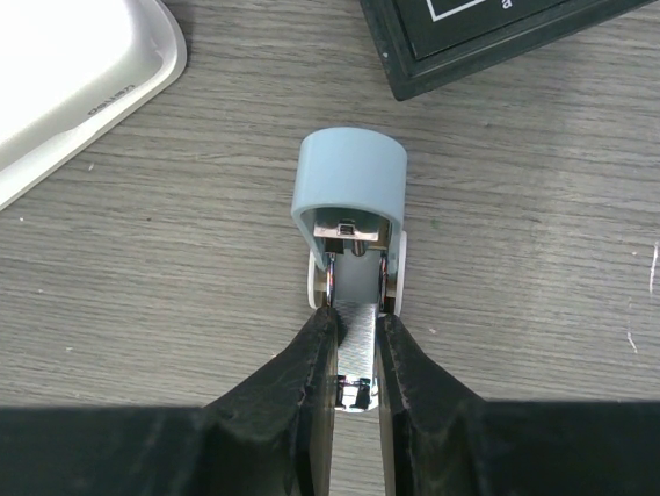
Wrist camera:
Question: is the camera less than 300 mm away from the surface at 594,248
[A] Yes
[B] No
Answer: [A] Yes

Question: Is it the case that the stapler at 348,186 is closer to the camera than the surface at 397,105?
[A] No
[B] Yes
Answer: [B] Yes

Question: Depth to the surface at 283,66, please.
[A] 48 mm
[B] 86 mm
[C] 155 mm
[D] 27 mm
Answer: [C] 155 mm

